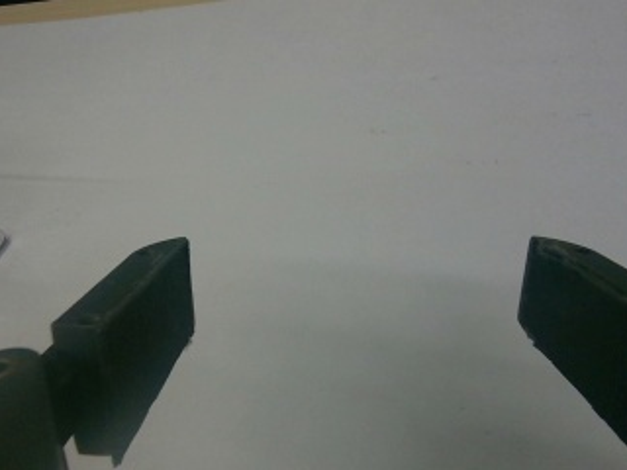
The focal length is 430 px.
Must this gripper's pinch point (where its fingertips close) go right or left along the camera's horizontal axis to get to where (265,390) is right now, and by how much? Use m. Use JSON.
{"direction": "left", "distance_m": 0.026}

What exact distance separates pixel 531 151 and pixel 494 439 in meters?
0.121

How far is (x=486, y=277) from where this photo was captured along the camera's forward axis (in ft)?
0.504

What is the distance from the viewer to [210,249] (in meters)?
0.191

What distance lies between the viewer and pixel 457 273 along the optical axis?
0.157 meters

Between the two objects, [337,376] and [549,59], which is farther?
[549,59]

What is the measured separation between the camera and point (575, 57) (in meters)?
0.214

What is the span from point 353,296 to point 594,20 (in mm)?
207

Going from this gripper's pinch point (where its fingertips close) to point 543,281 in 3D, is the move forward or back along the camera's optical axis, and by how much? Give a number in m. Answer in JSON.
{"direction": "back", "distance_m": 0.027}

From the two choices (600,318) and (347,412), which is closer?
(600,318)

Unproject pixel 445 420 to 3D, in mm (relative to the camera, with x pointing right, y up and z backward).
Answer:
(40, -56, -128)

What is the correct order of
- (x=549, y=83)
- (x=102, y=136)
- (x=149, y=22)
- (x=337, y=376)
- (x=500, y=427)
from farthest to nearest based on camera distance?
(x=149, y=22) → (x=102, y=136) → (x=549, y=83) → (x=337, y=376) → (x=500, y=427)

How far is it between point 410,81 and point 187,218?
0.140 meters

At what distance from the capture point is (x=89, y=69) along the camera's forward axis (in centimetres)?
33.7

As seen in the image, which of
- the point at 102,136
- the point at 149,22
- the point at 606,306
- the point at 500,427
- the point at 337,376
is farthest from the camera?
the point at 149,22

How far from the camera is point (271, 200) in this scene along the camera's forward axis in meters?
0.201

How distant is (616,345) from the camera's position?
6.8 cm

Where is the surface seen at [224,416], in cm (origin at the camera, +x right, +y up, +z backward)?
(-3.0, -6.2, -14.5)

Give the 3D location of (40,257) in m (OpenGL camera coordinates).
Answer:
(-0.137, -0.011, -0.214)

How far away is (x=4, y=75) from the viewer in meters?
0.372

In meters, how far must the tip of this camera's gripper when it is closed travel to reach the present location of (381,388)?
0.052

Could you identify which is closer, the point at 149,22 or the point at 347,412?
the point at 347,412

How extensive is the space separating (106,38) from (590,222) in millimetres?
388

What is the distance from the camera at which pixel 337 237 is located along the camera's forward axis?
0.179 meters

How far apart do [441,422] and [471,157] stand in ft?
0.376

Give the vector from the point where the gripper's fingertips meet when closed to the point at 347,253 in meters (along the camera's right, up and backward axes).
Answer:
(0.004, -0.001, -0.062)

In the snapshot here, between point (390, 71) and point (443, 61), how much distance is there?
0.097 feet
